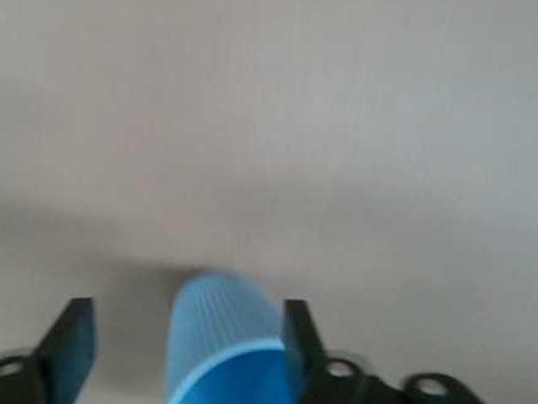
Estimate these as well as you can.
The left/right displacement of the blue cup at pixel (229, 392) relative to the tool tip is 1.6 cm to the right.
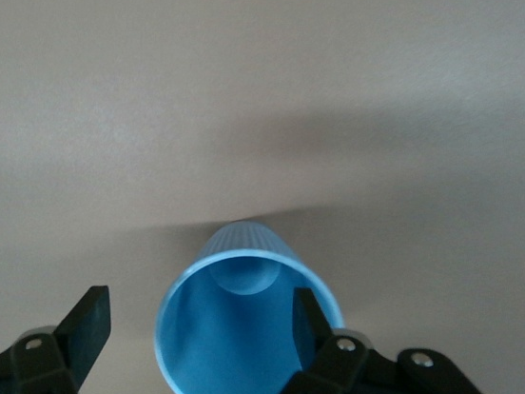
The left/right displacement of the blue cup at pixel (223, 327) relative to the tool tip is 1.0 cm to the right.
